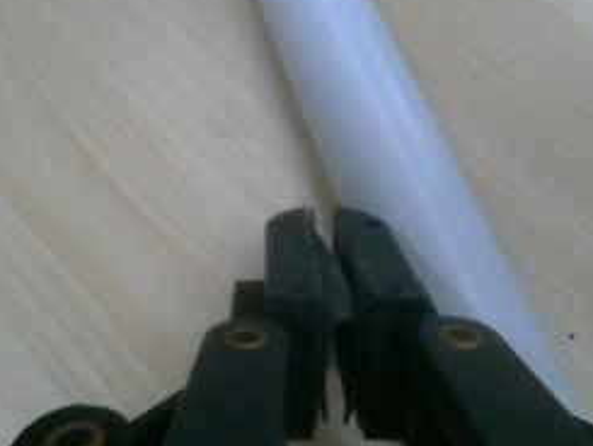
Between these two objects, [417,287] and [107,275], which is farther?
[107,275]

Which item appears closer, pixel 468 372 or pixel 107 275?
pixel 468 372

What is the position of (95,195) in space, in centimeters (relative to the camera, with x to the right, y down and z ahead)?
(-4.8, -0.7, 12.3)

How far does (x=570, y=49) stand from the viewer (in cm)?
14.2

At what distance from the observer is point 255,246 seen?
0.12 metres

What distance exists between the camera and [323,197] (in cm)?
12.1

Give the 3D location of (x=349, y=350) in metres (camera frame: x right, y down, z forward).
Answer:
(0.008, 0.019, 0.080)

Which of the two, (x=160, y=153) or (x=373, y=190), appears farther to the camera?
(x=160, y=153)

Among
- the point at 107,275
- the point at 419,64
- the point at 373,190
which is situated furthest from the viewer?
the point at 419,64

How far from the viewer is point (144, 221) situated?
0.12 metres

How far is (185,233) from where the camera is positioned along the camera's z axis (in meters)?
0.12

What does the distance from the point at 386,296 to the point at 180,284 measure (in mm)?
59

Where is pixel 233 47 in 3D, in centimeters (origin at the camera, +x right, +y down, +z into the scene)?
(-1.7, -4.7, 13.8)

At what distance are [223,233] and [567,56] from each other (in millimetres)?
102

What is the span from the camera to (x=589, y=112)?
13.6cm

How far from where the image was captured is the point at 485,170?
130 mm

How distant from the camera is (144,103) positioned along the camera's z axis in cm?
13.2

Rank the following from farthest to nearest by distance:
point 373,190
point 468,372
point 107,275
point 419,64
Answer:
point 419,64, point 107,275, point 373,190, point 468,372

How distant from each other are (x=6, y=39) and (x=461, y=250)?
0.13m

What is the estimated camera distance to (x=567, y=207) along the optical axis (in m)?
0.13

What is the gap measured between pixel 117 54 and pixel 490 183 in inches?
3.95

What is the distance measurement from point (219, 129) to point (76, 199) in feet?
0.12

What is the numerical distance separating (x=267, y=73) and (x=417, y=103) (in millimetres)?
50
